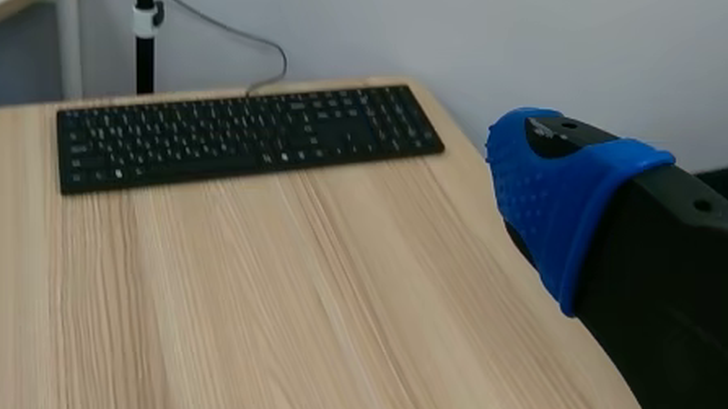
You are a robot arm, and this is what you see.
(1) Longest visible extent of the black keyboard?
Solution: 16.0 in
